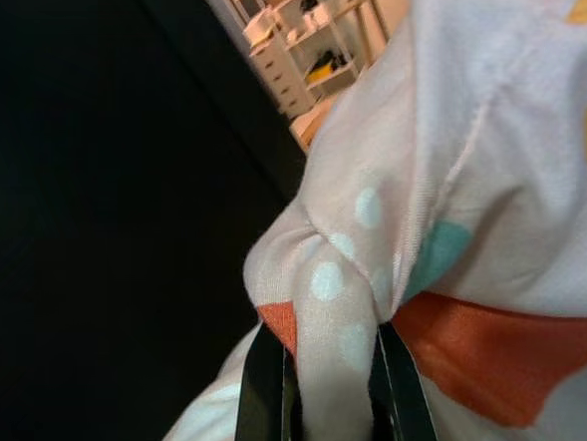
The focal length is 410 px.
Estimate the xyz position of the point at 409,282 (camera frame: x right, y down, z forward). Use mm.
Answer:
(24, 13, 86)

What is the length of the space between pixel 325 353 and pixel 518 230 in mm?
49

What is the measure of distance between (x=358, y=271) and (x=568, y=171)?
0.044 metres

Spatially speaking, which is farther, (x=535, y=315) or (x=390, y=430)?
(x=535, y=315)

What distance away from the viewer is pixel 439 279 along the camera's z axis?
9.6 centimetres

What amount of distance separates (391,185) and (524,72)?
0.103ft

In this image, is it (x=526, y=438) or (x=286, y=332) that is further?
(x=526, y=438)

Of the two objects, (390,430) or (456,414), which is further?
(456,414)

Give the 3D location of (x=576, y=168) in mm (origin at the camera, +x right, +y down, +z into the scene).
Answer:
(53, -10, 77)

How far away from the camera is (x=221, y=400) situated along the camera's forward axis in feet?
0.387

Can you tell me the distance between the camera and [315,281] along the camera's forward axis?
0.073 m

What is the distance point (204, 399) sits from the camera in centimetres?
12.6

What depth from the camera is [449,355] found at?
10.8cm

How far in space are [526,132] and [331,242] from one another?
0.138 feet

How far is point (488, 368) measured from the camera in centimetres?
10.6

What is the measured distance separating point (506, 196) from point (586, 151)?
1.6 centimetres

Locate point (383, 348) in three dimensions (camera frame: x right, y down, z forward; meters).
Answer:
(0.016, 0.023, 0.072)

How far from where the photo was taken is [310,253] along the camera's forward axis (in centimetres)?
8.0

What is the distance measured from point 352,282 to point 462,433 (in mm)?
50

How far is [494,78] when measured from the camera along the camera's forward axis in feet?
0.252

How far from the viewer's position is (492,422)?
0.102m
